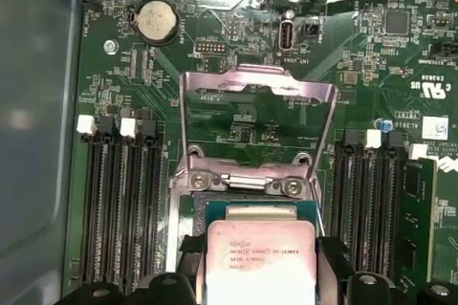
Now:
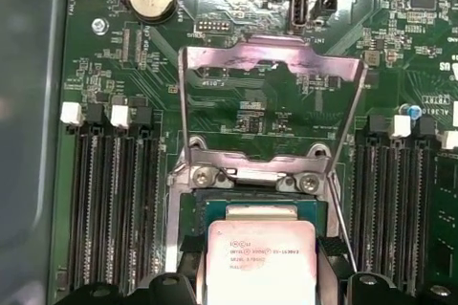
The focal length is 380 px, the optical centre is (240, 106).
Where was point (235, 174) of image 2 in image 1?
[228, 179]
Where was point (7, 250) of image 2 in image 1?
[30, 242]
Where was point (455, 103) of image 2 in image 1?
[424, 118]
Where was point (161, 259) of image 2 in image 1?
[162, 253]
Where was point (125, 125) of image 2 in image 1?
[133, 135]
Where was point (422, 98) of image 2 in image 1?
[394, 114]
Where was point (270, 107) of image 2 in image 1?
[260, 120]
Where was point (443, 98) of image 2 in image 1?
[413, 114]
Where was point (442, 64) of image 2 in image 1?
[413, 83]
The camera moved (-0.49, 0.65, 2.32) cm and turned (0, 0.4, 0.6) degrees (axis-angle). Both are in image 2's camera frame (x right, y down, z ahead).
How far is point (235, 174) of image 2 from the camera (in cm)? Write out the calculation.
Match in image 1: (228, 179)
Lens distortion: small
Corrected for the turn = (228, 179) rotated by (0, -0.4, -0.6) degrees = (226, 179)
Disparity in x = 226 − 235 = -9 px, too small to triangulate
Depth ≈ 16.7 cm
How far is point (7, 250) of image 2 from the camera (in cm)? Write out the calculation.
Match in image 1: (30, 242)
Lens distortion: small
Corrected for the turn = (30, 242) rotated by (0, -0.4, -0.6) degrees = (28, 245)
Disparity in x = 28 − 7 = 21 px
Pixels from centre = 28 − 240 = -212 px
Depth = (focal length × move right − pixels from centre × move ahead) / disparity = (380 × (-0.49) − (-212) × 2.32) / 21 = (-186.2 − (-491.84)) / 21 = 305.64 / 21 = 14.6 cm
